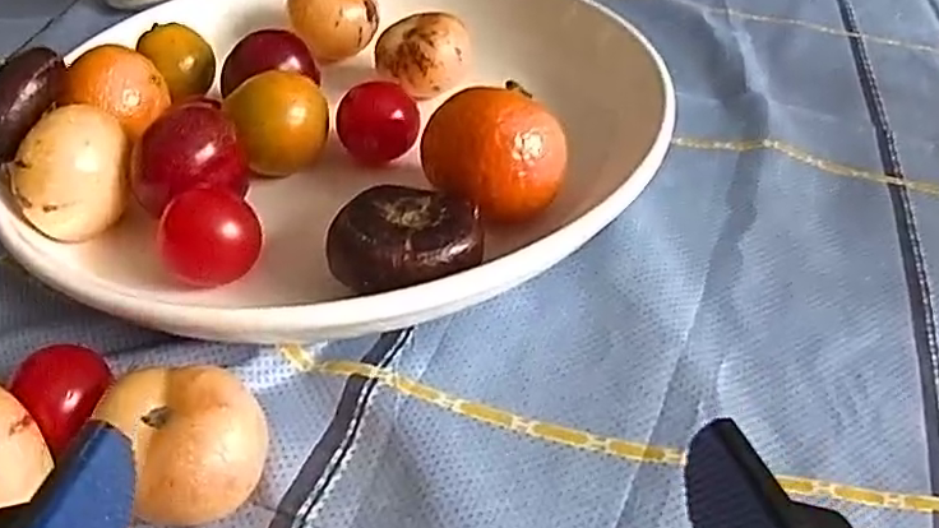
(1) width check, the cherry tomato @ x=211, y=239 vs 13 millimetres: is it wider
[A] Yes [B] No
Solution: A
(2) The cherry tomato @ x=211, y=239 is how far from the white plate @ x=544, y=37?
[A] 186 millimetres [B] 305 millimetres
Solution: A
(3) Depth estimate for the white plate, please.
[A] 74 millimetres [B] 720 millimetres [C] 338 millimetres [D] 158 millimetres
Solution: C
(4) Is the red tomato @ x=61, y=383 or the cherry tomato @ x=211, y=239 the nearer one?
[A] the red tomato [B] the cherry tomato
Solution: A
